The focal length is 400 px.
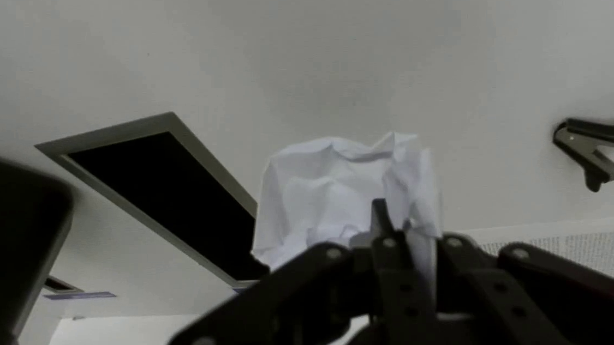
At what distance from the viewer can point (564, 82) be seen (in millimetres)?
244

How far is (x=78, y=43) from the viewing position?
28.1 cm

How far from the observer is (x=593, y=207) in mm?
327

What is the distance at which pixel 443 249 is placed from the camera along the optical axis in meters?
0.122

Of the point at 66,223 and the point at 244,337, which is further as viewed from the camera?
the point at 66,223

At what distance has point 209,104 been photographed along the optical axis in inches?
11.99

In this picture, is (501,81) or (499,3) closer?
(499,3)

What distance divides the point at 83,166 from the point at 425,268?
1.207 feet

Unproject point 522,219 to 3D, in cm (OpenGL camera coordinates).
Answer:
(19.5, -4.3, -35.4)

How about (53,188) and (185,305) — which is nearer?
(53,188)

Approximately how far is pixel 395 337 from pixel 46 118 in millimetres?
367

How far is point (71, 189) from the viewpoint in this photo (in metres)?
0.431

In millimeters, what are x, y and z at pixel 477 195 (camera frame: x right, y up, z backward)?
(147, -20, -337)

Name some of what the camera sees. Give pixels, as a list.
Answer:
- crumpled white paper [327, 195]

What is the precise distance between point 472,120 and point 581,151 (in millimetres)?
75

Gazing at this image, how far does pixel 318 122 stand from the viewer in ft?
0.987

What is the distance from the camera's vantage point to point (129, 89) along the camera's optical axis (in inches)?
12.01

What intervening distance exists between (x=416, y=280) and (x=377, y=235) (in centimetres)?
3.8
